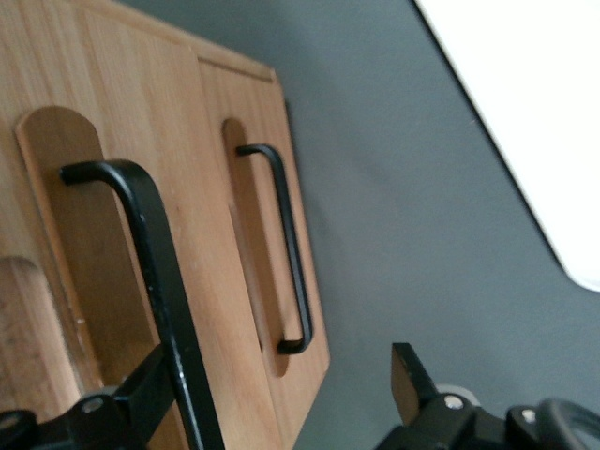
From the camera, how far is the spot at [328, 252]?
I'd say 41.1 centimetres.
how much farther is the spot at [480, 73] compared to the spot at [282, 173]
Depth difference is 5.5 centimetres.
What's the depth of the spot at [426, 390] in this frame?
That's 10.3 centimetres.
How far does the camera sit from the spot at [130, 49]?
Roughly 17.7 centimetres.
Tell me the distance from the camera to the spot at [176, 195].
Roughly 19.8 centimetres.
